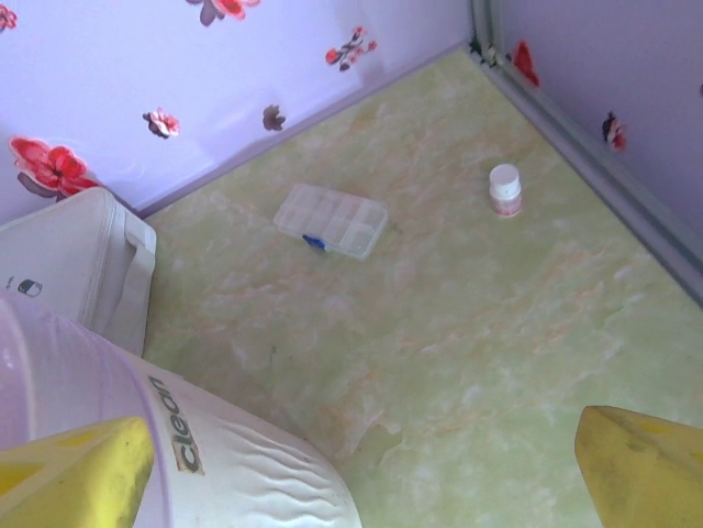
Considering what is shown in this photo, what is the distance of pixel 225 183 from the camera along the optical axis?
607 millimetres

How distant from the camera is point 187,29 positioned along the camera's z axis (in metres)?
0.485

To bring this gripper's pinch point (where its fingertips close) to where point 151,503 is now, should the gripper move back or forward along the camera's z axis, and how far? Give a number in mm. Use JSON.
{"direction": "forward", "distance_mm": 50}

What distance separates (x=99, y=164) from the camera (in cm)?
57.2

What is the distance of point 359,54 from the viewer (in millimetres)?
572

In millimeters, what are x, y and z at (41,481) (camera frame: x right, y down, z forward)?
(-48, 33, 66)

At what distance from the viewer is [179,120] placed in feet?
1.847

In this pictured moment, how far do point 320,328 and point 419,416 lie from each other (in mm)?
135

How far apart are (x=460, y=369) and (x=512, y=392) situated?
0.046 metres

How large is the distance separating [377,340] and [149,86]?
412 mm

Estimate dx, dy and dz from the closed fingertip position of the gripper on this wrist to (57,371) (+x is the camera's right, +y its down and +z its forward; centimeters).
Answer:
(-10.0, -0.1, 4.7)

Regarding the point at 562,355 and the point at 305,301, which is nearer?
the point at 562,355

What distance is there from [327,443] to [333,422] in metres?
0.018

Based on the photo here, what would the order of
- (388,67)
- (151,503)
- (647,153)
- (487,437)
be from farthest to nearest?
(388,67), (647,153), (487,437), (151,503)

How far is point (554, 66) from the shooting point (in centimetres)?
48.7

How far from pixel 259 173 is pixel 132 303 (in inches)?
9.23

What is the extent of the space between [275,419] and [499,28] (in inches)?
21.77

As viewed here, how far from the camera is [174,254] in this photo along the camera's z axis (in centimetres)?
57.2

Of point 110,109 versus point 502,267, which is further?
point 110,109

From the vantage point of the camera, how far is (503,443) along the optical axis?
0.338m

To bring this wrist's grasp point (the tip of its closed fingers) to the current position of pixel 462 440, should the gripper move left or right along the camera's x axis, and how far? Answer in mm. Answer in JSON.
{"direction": "right", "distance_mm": 87}

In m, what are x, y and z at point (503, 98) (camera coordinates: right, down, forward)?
(0.177, -0.198, 0.506)

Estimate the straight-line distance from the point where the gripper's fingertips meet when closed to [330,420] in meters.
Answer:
0.321

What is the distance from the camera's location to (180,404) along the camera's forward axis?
0.649 feet

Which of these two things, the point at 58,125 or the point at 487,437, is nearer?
the point at 487,437

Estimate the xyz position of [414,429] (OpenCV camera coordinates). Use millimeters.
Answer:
(52, 141, 366)

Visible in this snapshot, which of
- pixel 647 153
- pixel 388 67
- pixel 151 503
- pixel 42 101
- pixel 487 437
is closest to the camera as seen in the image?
pixel 151 503
